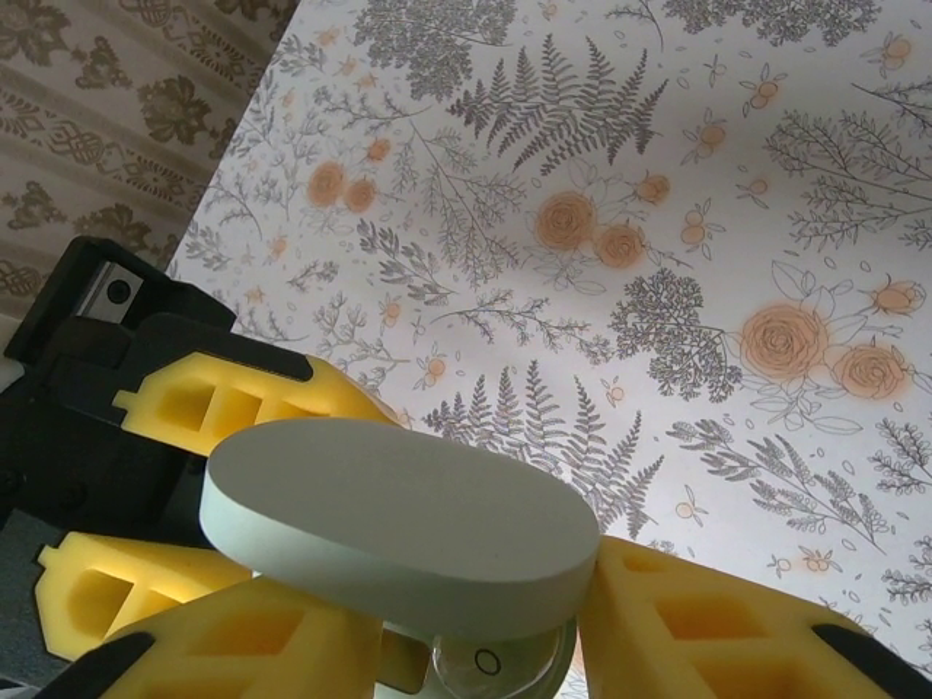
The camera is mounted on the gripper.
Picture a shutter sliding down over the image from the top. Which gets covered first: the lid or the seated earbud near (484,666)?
The lid.
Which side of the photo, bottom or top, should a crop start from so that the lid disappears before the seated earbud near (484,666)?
Top.
